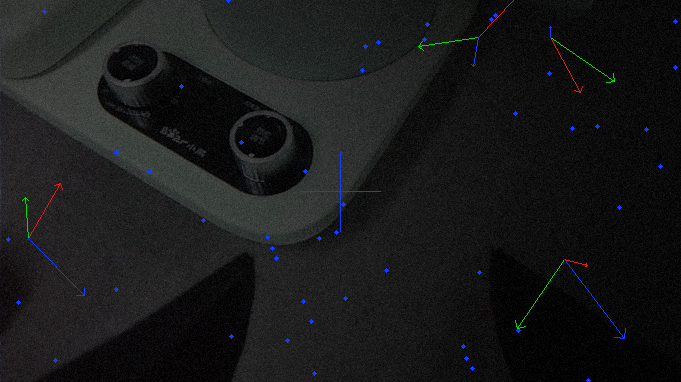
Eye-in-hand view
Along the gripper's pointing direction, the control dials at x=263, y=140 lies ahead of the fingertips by 14 cm.
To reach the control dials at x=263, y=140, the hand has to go left.
